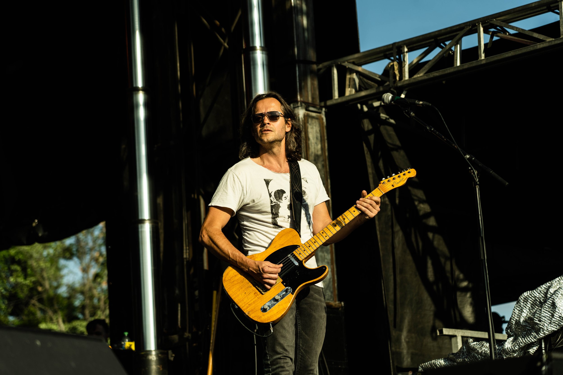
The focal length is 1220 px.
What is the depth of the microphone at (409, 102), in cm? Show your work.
Opposite edges: (381, 98), (429, 103)
Actual size across the line of sight ~ 34.4 cm
Size in the image = sqrt((429 - 381)**2 + (103 - 98)**2) = 48 px
Distance from the camera = focal length * actual size / size in the image = 1220 * 34.4 / 48 = 874.3 cm
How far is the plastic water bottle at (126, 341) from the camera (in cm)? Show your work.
Opposite edges: (125, 331), (126, 349)
Actual size across the line of sight ~ 19.6 cm
Size in the image = sqrt((126 - 125)**2 + (349 - 331)**2) = 18 px
Distance from the camera = focal length * actual size / size in the image = 1220 * 19.6 / 18 = 1328.4 cm
